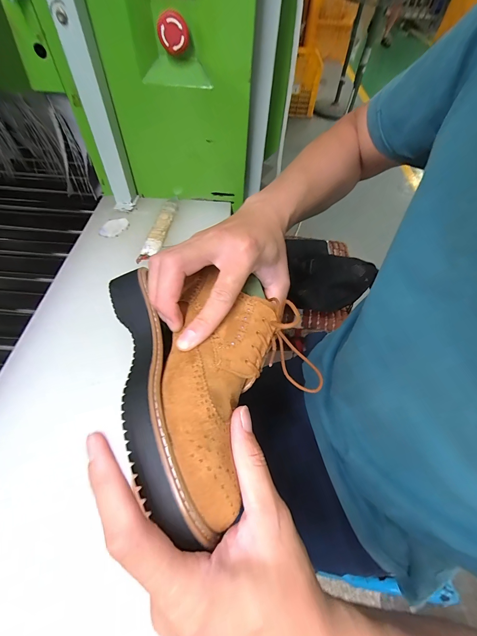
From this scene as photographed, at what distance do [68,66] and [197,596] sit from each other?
1.802 feet

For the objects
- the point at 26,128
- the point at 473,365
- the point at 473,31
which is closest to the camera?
the point at 473,365

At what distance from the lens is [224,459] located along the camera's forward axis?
177 mm

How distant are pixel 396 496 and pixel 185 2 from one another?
609 millimetres

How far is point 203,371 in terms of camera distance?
8.07 inches

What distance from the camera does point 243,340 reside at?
0.750 feet

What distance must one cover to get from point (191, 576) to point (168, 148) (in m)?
0.530

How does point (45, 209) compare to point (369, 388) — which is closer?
point (369, 388)

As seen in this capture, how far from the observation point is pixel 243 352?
22.4cm

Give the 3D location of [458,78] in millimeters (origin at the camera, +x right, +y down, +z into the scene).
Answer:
(185, -202, 234)

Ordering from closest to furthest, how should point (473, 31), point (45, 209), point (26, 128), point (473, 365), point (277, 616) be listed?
point (277, 616) → point (473, 365) → point (473, 31) → point (26, 128) → point (45, 209)

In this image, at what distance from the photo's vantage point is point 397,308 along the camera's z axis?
0.237m

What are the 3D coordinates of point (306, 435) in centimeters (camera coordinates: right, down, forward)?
(8.6, 15.0, 35.2)

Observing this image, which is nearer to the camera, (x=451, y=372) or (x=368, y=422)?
(x=451, y=372)

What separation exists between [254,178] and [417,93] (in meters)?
0.281

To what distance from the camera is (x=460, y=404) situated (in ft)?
0.637

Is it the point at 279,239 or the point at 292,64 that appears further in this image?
the point at 292,64

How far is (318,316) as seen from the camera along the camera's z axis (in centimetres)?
65.1

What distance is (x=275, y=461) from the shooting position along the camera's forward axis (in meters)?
0.333

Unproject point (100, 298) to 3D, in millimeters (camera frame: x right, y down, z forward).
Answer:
(-213, -30, 427)

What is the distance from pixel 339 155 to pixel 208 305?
0.280 metres

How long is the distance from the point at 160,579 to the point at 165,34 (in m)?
0.522

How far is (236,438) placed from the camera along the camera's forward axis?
192 millimetres
